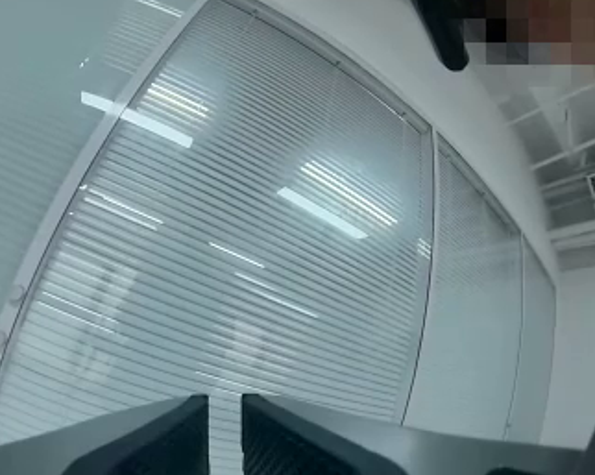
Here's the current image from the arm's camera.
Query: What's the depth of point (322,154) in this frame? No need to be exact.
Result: 0.85 metres.
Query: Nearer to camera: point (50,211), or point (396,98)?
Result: Point (50,211).
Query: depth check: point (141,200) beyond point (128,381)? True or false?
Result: True.
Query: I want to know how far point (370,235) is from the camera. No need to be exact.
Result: 0.88 metres.
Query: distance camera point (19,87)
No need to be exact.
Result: 0.40 metres.
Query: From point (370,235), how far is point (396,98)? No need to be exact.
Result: 0.68 metres.
